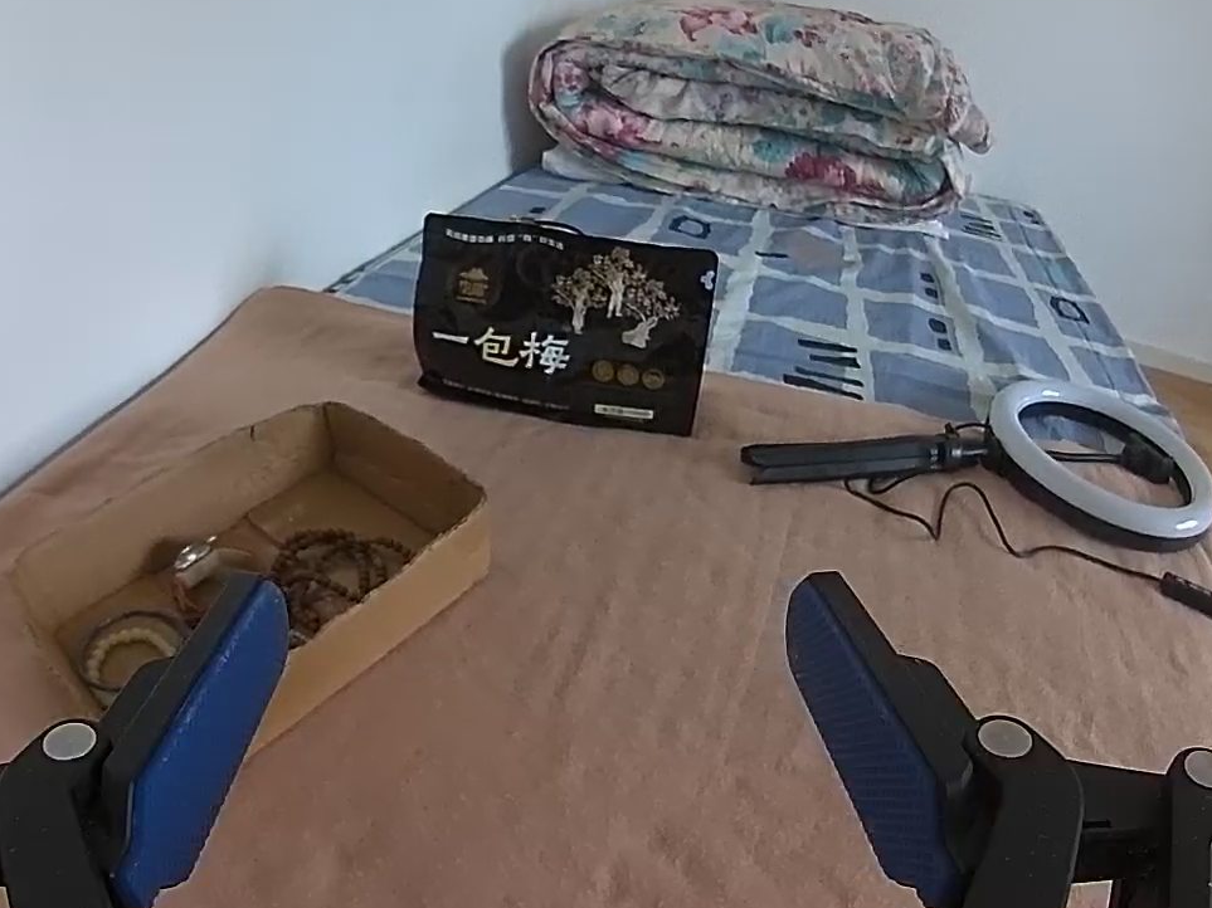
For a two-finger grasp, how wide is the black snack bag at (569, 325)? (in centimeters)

15 centimeters.

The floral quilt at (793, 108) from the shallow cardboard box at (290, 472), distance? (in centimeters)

94 centimeters.

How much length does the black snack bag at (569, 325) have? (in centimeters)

23 centimeters.

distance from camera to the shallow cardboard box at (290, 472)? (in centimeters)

52 centimeters.

